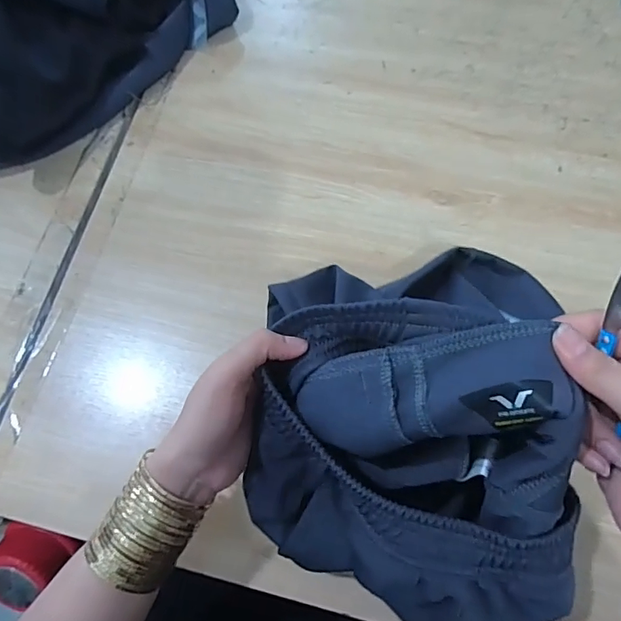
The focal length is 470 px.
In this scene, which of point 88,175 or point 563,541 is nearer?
point 563,541

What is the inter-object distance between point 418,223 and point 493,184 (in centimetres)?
8.2

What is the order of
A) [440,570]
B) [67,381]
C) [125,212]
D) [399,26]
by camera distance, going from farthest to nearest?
[399,26] → [125,212] → [67,381] → [440,570]

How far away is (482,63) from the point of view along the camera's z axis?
1.605 feet

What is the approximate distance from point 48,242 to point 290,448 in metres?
0.317

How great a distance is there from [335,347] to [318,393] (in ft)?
0.106

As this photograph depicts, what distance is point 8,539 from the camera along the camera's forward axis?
0.516 meters

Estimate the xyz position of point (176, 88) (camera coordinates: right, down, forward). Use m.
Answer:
(-0.140, -0.230, 0.501)

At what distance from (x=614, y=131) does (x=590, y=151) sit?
3.4 centimetres

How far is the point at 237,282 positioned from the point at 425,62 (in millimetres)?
299

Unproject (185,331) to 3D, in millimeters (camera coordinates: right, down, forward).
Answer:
(-110, 19, 416)

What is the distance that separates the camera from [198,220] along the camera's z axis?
45.1 cm

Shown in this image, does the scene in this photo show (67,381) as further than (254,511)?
Yes

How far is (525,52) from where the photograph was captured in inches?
19.48

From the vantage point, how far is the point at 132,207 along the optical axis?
1.504ft

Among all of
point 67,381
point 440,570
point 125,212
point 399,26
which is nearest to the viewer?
point 440,570

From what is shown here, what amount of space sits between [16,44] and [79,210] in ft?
0.518

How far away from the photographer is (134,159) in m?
0.475

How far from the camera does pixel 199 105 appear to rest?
49.4 cm

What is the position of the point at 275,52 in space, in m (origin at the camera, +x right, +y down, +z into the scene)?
(-0.038, -0.274, 0.513)

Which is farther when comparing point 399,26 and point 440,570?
point 399,26

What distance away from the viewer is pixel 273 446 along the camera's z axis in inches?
11.26

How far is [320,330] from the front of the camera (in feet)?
0.928
